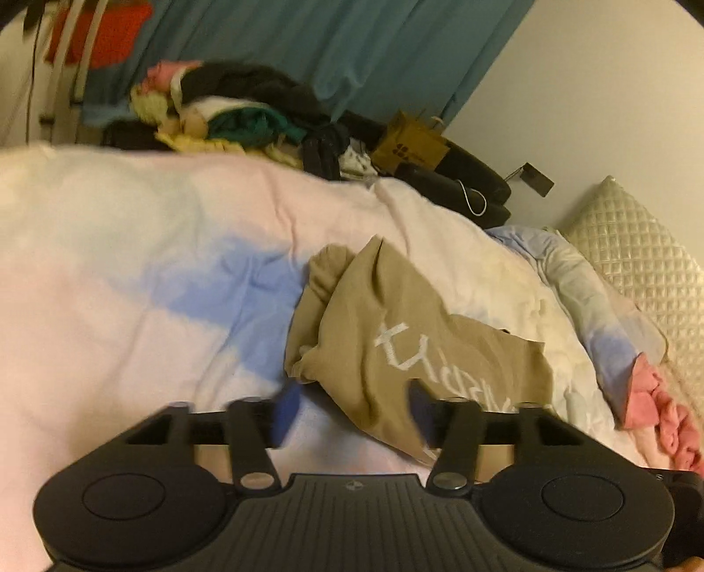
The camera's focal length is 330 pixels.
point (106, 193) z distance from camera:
23.6 cm
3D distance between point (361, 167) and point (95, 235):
105.0 cm
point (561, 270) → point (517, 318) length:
44.9 cm
